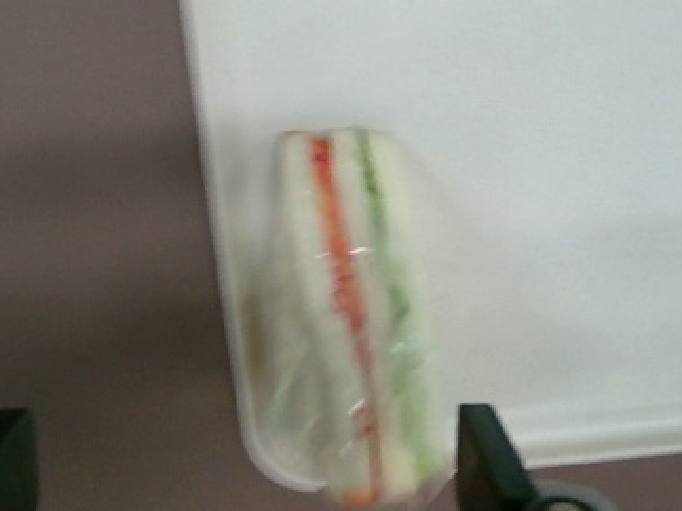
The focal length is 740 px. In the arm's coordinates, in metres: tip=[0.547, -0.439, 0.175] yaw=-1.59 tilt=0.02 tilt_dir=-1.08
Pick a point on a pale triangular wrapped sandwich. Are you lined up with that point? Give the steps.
Pale triangular wrapped sandwich: pixel (358, 308)
Spot straight below the gripper: (310, 255)
Offset right in the image ≈ 0.017 m
Offset up in the image ≈ -0.016 m
Image right, in the arm's axes = (cos(yaw), sin(yaw)) = (cos(-1.59), sin(-1.59)) = (-0.019, -1.000)
Image up, in the arm's axes = (-sin(yaw), cos(yaw)) = (1.000, -0.019)
Move = offset right · image right + offset up · image up = 0.017 · (-0.019, -1.000) + (-0.016) · (1.000, -0.019) = (-0.016, -0.017) m
Target = tip + move = (0.547, -0.439) + (-0.016, -0.017) = (0.531, -0.456) m
Length of the move = √((-0.016)² + (-0.017)²) = 0.023 m
Lined up (within 0.02 m)? 0.023 ≥ 0.02, so no
